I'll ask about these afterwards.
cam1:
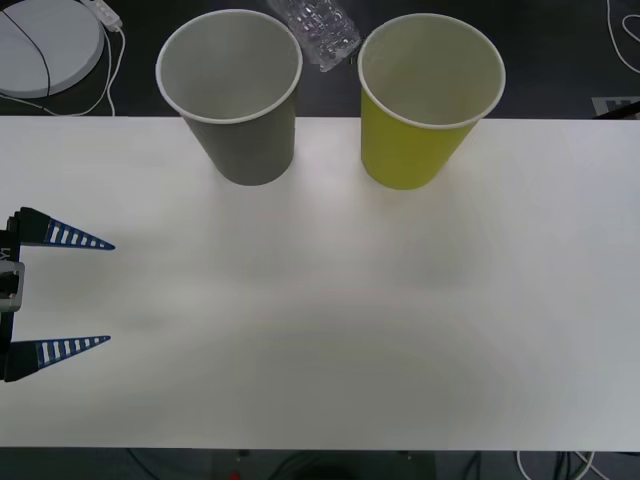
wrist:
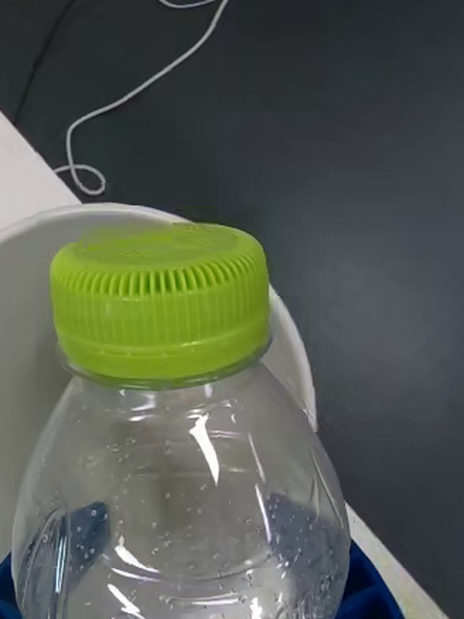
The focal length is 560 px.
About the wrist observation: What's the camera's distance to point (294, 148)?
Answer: approx. 1.39 metres
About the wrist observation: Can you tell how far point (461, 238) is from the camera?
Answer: approx. 1.32 metres
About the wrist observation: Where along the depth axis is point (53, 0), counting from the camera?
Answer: approx. 1.55 metres
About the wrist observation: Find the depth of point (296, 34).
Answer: approx. 1.49 metres
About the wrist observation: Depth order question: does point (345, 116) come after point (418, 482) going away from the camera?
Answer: yep
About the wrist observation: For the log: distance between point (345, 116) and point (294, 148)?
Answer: approx. 0.15 metres
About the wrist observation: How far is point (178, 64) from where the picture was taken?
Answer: approx. 1.47 metres
